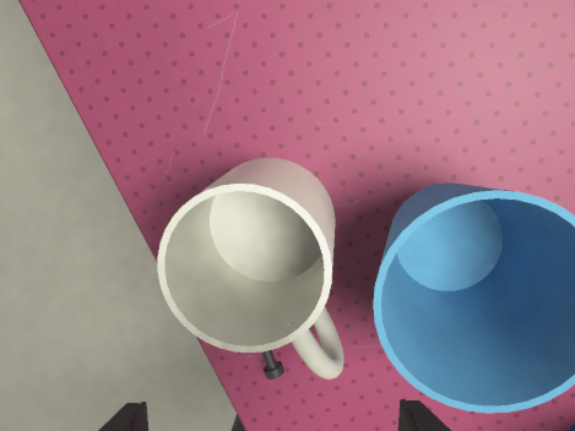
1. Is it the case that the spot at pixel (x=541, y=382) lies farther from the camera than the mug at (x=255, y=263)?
No.
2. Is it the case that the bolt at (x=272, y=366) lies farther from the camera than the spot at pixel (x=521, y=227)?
Yes.
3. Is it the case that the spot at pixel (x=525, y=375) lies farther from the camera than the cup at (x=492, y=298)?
No.
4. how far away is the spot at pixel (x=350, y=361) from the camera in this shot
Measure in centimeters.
Approximately 32.9 centimeters.
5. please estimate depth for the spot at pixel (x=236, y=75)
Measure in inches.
Approximately 11.8 inches.
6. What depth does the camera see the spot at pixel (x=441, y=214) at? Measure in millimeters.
Approximately 301 millimeters.
